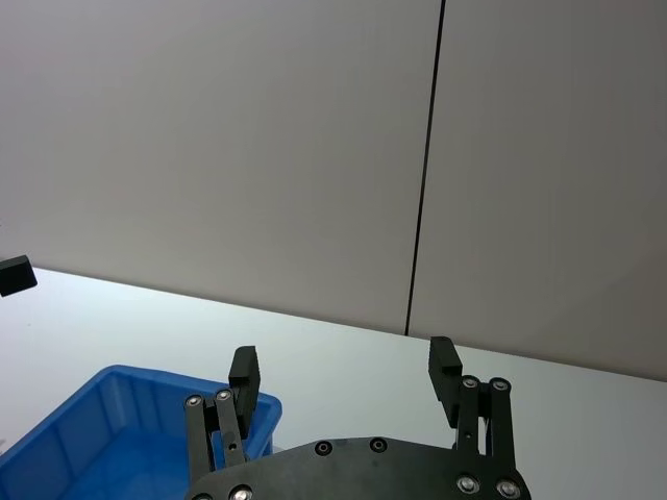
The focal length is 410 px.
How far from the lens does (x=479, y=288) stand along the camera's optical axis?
20.35 inches

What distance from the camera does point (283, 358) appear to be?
51.2 centimetres

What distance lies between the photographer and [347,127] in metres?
0.49

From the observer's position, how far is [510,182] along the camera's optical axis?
0.46m

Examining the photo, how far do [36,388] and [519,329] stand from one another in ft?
1.89

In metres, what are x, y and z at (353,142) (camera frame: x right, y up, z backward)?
(0.026, 0.131, -0.495)

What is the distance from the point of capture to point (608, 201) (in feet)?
1.43

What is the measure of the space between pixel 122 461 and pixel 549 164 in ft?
1.69

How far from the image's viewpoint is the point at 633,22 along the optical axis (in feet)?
1.23

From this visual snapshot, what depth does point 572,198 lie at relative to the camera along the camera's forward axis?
0.45 metres

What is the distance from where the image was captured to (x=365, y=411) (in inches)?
17.10

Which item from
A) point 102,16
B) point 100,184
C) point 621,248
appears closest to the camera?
point 621,248

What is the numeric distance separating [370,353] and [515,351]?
192 millimetres

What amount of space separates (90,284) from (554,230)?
2.245 ft

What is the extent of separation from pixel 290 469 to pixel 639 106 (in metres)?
0.47

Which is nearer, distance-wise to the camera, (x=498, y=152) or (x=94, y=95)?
(x=498, y=152)

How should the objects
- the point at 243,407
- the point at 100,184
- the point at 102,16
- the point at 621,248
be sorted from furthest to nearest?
1. the point at 100,184
2. the point at 102,16
3. the point at 621,248
4. the point at 243,407

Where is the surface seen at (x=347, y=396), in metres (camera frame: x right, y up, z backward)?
(0.017, -0.162, -0.455)

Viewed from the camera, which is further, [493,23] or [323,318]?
[323,318]

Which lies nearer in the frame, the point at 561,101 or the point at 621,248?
the point at 561,101

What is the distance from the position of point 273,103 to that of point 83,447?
410 millimetres

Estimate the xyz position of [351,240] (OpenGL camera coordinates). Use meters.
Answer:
(0.026, 0.014, -0.543)

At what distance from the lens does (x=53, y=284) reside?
26.08 inches
